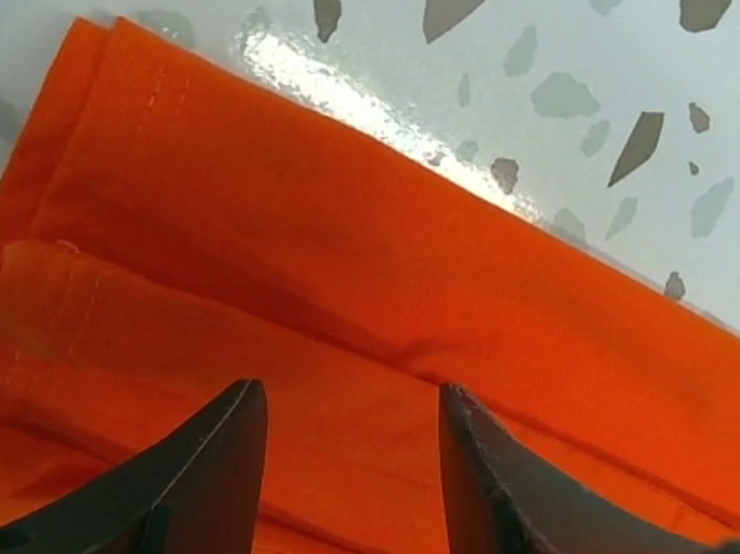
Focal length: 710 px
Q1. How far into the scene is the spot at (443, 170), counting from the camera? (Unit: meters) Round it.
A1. approximately 0.20 meters

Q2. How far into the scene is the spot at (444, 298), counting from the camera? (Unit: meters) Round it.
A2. approximately 0.20 meters

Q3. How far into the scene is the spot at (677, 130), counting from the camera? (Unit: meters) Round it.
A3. approximately 0.22 meters

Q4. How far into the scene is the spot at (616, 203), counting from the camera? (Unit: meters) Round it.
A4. approximately 0.22 meters

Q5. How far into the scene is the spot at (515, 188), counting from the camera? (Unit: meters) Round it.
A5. approximately 0.21 meters

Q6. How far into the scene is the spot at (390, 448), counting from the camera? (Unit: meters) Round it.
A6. approximately 0.21 meters

